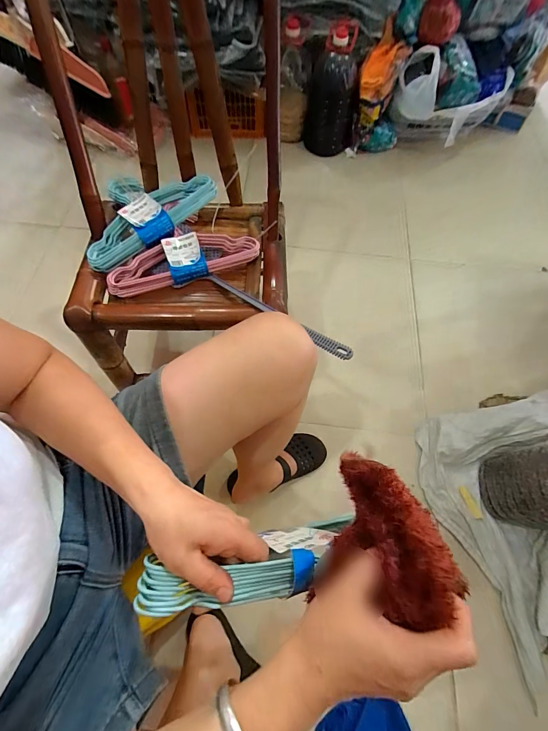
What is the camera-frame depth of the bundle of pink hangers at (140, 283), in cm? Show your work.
Edge pixels: (105, 281), (256, 239)
True size across the line of sight ≈ 30.4 cm
Size in the image = sqrt((256 - 105)^2 + (281 - 239)^2) = 157 px
Focal length ≈ 320 px
Distance = focal length * true size / size in the image = 320 * 30.4 / 157 = 62.0 cm
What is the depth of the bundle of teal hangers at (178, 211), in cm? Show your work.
Edge pixels: (87, 261), (209, 177)
True size across the line of sight ≈ 29.9 cm
Size in the image = sqrt((209 - 87)^2 + (261 - 177)^2) = 148 px
Distance = focal length * true size / size in the image = 320 * 29.9 / 148 = 64.6 cm
